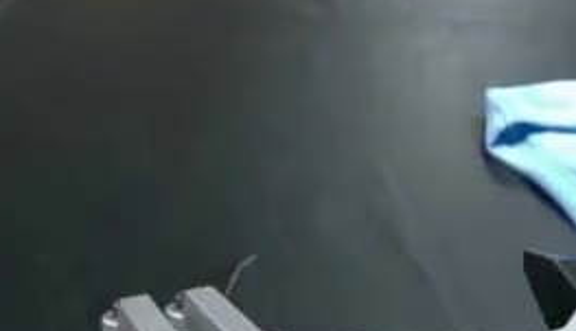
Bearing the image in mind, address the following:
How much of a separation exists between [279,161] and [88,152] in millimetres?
106

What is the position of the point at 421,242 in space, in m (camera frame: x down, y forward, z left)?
(0.035, 0.336, -0.063)

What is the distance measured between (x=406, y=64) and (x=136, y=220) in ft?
0.716

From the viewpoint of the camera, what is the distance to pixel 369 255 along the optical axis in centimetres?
33.1

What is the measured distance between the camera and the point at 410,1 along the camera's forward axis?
57.6cm

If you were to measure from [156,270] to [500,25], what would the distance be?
0.338 m

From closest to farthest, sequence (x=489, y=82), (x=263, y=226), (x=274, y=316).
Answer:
1. (x=274, y=316)
2. (x=263, y=226)
3. (x=489, y=82)

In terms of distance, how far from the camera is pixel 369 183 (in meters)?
0.377

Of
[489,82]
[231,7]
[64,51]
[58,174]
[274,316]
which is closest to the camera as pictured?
[274,316]

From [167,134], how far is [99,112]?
0.050 m

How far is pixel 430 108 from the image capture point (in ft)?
1.430

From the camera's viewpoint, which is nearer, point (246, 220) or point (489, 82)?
point (246, 220)

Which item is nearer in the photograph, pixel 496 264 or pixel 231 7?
pixel 496 264

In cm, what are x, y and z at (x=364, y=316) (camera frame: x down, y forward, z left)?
(6.2, 30.1, -3.2)

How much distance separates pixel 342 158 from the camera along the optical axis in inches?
15.55

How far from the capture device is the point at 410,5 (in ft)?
1.861

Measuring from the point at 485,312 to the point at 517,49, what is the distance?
0.854ft

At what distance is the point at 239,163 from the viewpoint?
39.5cm

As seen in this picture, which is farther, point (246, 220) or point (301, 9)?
point (301, 9)

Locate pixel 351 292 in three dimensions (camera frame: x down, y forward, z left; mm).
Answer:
(54, 312, -28)

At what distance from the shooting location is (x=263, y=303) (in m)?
0.311

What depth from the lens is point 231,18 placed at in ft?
1.821

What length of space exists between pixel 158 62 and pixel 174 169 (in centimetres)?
13.0
